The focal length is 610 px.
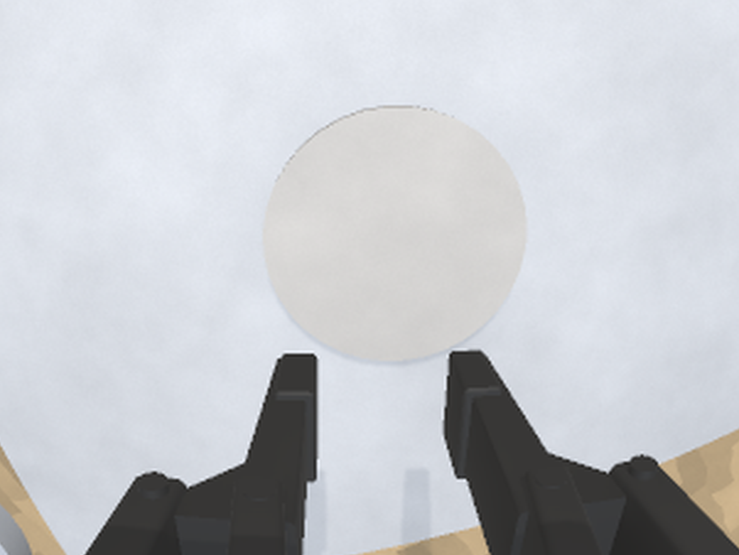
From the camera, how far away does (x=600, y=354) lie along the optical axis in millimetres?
226

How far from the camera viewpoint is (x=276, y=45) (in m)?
0.179

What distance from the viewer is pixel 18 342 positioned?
0.690 feet

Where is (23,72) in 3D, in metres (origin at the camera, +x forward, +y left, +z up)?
(0.176, 0.117, 0.066)

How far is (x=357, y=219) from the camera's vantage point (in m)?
0.197

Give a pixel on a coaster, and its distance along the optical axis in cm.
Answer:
(394,234), 19.9 cm

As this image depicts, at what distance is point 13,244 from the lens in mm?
197

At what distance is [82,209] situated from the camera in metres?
0.194

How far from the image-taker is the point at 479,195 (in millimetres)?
197

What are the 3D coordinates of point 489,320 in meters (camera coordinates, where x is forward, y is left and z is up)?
(0.217, -0.043, -0.016)

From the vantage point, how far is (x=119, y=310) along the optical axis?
0.208 meters
